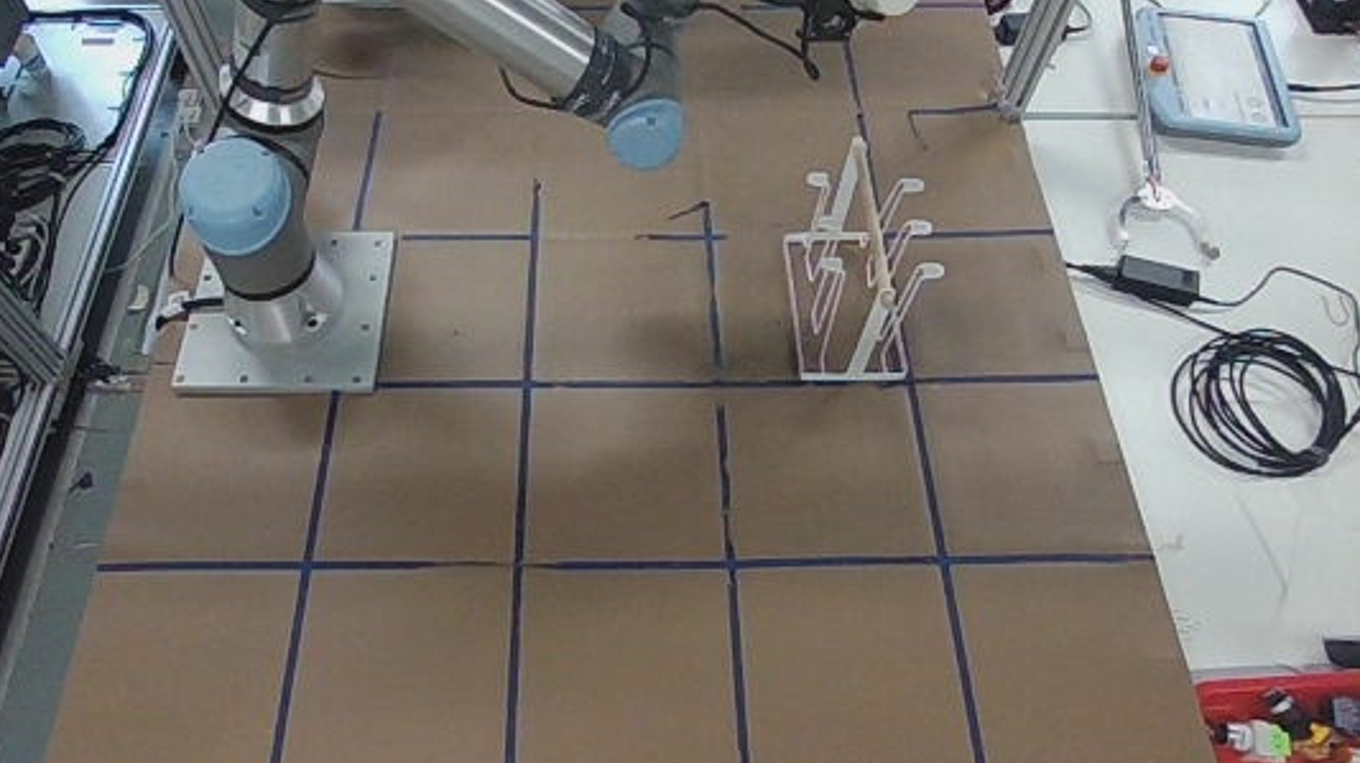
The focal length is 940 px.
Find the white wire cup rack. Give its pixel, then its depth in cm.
(843, 284), 108.1 cm
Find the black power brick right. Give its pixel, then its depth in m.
(1131, 269), 1.336 m
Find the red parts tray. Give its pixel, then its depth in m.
(1310, 761), 1.008 m
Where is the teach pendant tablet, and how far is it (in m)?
(1208, 75), 1.521 m
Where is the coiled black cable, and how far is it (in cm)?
(1249, 401), 121.5 cm
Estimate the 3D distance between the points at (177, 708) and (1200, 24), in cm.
183.2
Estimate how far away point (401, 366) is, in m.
1.196
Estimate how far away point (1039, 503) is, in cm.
108.9
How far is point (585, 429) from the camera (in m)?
1.148
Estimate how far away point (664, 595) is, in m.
1.042
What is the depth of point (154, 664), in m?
1.006
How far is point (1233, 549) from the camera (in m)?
1.143
